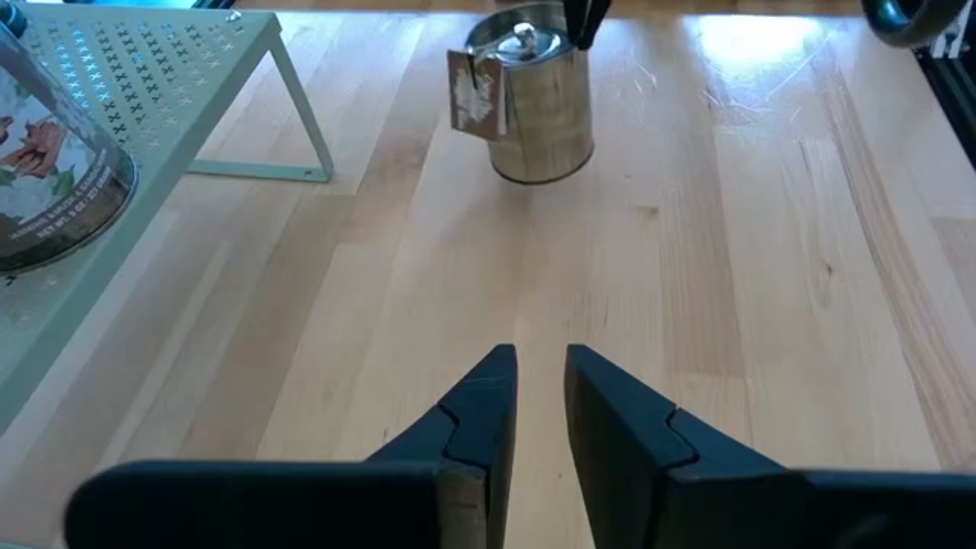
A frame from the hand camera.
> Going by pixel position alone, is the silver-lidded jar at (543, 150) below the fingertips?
no
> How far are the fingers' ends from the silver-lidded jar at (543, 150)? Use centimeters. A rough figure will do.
25 cm
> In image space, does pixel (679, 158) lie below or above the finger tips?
above
